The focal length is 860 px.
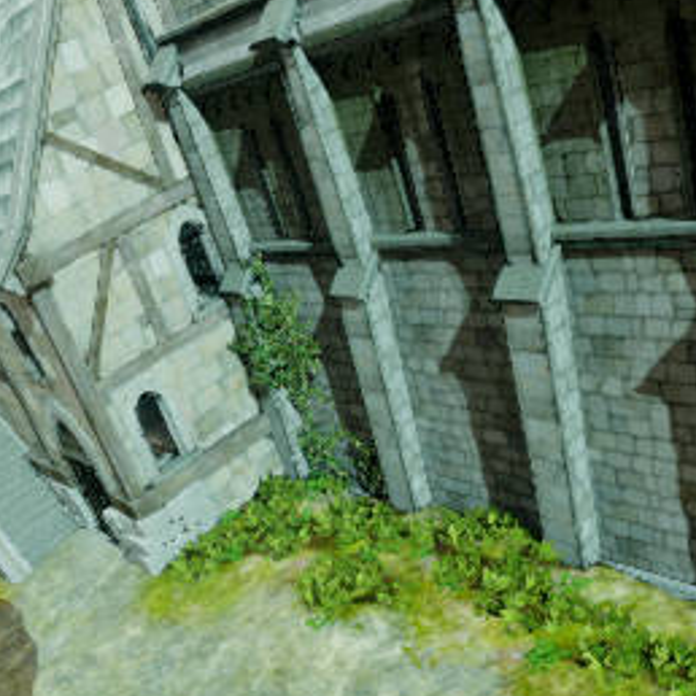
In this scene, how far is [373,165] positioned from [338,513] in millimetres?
7003

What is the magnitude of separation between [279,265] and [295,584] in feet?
21.9

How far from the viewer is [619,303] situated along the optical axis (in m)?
13.5

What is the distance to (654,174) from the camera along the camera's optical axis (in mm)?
12425

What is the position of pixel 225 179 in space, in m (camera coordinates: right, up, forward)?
(-2.69, 3.44, 18.61)

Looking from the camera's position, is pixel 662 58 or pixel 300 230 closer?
pixel 662 58

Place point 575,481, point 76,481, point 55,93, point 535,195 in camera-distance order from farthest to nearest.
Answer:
1. point 76,481
2. point 55,93
3. point 575,481
4. point 535,195

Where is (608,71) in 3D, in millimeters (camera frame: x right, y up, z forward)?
(3078, 3348, 12482)

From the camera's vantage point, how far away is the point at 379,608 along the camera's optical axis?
15141mm

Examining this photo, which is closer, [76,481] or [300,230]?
[300,230]

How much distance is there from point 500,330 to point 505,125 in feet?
11.5

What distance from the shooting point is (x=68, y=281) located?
17155mm

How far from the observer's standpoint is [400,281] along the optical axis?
53.8 ft

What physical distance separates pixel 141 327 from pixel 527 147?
8810 mm

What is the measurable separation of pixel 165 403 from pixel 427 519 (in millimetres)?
6190

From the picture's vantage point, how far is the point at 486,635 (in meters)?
14.0

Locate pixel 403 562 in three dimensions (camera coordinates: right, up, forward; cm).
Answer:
(96, -407, 1636)

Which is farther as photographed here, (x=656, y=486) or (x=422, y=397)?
(x=422, y=397)

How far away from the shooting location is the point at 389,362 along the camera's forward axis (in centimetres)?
1699

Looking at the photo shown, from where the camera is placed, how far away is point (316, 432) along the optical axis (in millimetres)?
20020

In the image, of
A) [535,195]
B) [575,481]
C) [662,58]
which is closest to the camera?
[662,58]

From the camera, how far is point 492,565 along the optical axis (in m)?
15.7

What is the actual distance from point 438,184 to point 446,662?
298 inches
